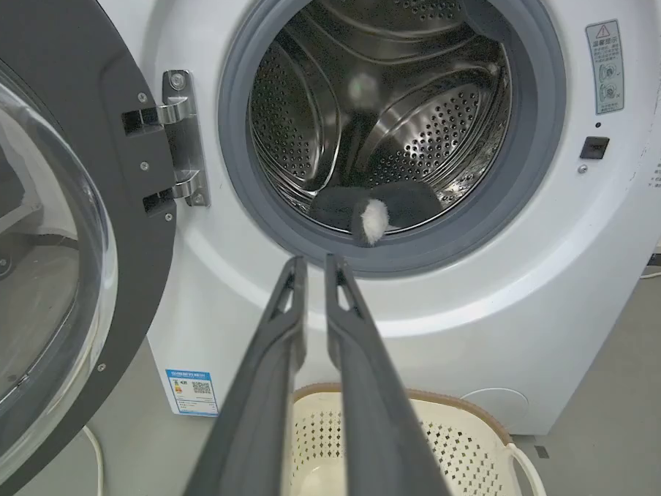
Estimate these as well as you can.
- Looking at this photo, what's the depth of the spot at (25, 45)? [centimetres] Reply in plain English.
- Its depth is about 20.9 centimeters.
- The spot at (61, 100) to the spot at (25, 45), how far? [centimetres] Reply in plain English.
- Close to 3.8 centimeters.
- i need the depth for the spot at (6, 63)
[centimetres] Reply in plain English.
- It's about 20.3 centimeters away.
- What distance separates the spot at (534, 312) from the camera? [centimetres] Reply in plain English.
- About 44.4 centimeters.
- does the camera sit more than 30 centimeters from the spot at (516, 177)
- Yes.
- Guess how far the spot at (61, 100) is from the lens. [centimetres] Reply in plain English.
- Estimated at 23.6 centimeters.
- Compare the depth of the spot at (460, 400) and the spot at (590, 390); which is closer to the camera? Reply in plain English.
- The spot at (460, 400) is the nearer one.
